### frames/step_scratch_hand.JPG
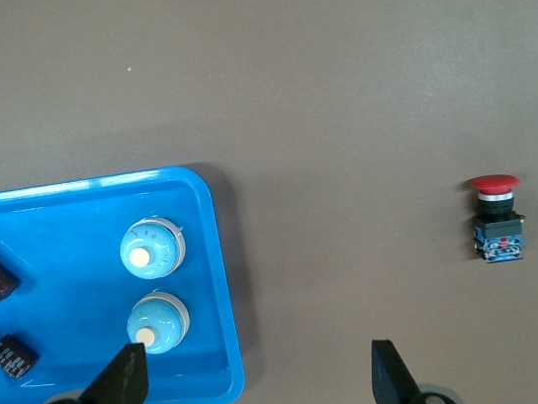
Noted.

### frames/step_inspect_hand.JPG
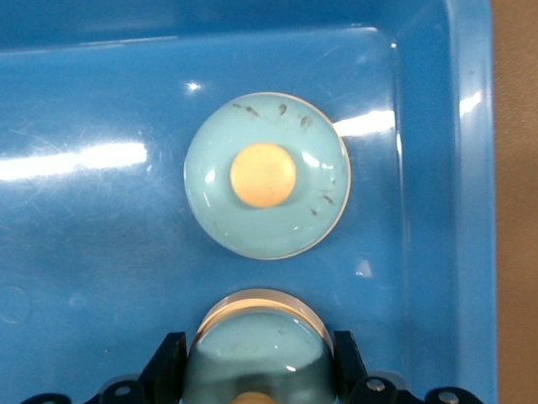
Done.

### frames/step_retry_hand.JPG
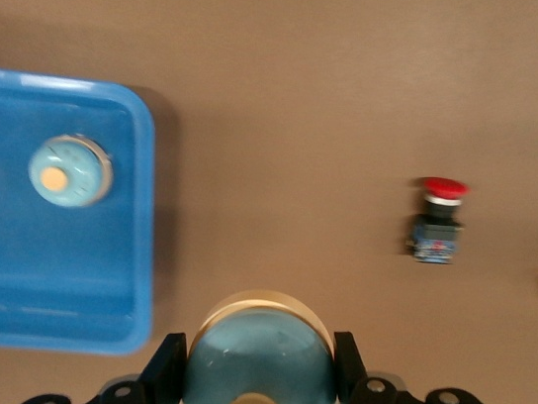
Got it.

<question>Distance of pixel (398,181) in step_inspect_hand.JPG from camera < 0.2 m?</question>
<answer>Yes.</answer>
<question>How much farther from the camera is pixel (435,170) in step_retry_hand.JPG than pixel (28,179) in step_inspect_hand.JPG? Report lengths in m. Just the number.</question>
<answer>0.194</answer>
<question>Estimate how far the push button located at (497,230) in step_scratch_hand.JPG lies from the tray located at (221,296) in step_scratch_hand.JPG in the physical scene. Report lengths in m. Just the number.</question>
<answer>0.272</answer>
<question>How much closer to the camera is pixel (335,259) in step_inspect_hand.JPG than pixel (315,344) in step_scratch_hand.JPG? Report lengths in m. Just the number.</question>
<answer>0.255</answer>
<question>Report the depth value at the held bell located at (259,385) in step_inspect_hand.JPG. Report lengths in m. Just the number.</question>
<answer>0.127</answer>
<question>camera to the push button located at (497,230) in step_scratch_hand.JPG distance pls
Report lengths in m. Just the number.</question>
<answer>0.340</answer>
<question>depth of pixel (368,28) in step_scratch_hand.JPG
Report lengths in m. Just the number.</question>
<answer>0.355</answer>
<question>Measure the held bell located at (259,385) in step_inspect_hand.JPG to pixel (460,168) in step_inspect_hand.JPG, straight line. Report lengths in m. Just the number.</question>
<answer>0.100</answer>
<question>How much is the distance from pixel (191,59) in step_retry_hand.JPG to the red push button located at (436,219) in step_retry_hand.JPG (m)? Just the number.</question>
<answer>0.265</answer>
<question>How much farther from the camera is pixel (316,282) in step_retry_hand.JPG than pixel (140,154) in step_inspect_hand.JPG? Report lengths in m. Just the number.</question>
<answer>0.232</answer>
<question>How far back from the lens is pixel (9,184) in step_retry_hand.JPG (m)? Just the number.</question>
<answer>0.369</answer>
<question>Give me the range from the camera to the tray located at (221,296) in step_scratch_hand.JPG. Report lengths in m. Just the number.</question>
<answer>0.388</answer>
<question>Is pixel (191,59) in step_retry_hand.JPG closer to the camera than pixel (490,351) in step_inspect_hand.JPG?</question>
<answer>No.</answer>
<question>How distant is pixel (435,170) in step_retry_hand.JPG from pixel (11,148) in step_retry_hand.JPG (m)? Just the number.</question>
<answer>0.398</answer>
